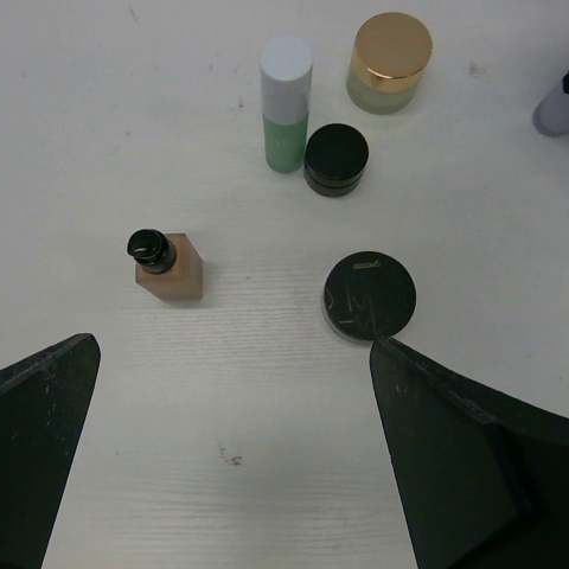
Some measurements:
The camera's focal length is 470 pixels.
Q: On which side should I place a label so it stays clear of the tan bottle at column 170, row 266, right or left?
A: Right
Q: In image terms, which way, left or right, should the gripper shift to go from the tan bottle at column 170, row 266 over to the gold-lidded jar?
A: Right
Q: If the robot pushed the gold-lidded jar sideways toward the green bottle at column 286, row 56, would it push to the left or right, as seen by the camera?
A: Left
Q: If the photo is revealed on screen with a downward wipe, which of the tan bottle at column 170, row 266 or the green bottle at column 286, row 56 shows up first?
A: The green bottle
